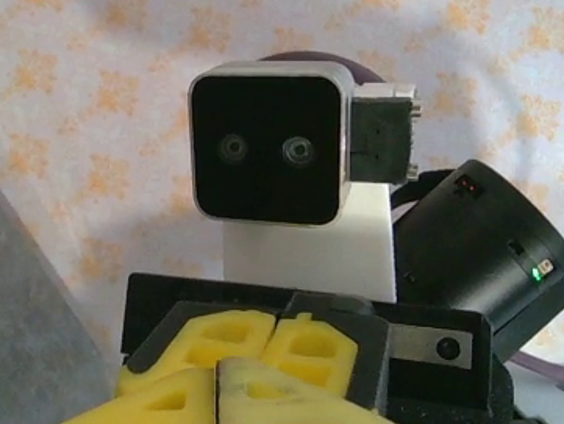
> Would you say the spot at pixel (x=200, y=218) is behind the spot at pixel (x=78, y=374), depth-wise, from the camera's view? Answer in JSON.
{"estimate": true}
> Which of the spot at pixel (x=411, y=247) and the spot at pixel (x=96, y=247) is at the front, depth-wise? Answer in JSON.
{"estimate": "spot at pixel (x=411, y=247)"}
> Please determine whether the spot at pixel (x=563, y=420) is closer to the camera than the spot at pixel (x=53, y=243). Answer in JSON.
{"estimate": true}
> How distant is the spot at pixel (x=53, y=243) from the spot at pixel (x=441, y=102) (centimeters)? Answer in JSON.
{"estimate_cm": 46.1}
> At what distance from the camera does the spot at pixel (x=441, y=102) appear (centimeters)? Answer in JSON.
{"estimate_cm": 69.1}
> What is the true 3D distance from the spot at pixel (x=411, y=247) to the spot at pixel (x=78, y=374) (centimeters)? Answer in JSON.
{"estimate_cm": 41.4}
